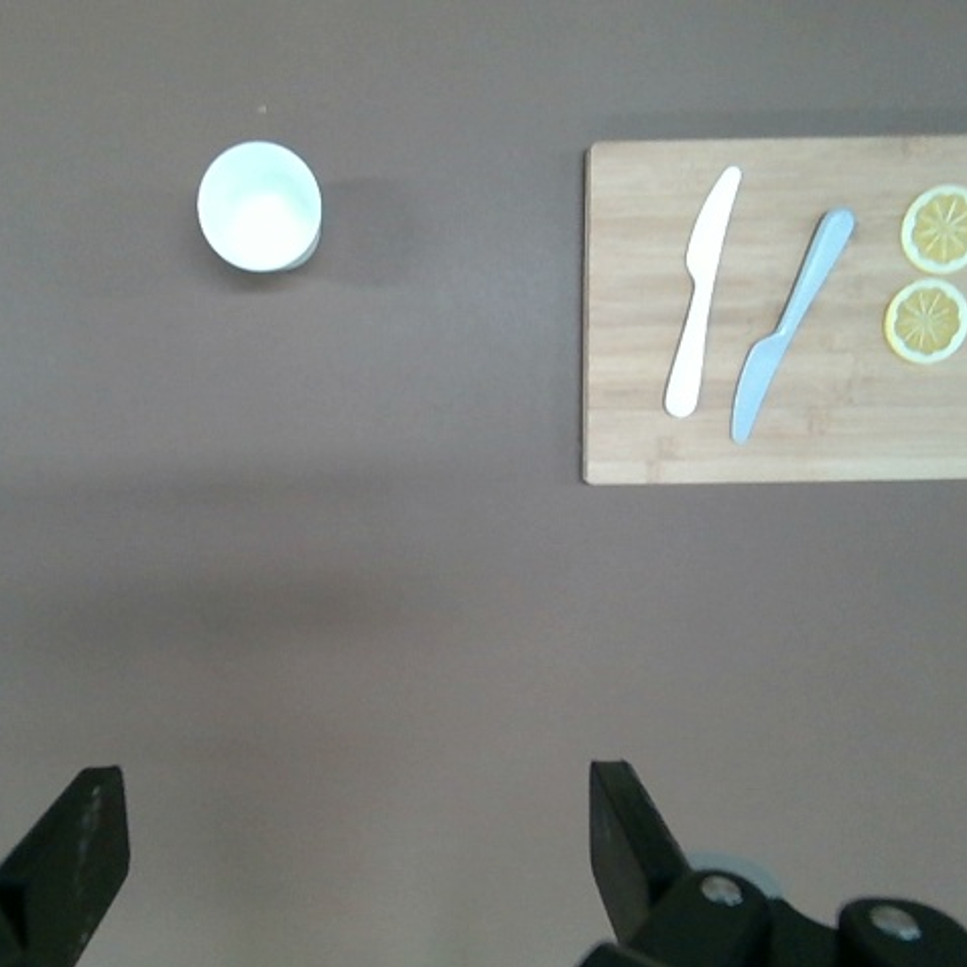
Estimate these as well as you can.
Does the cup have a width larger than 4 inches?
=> No
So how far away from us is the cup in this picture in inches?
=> About 20.7 inches
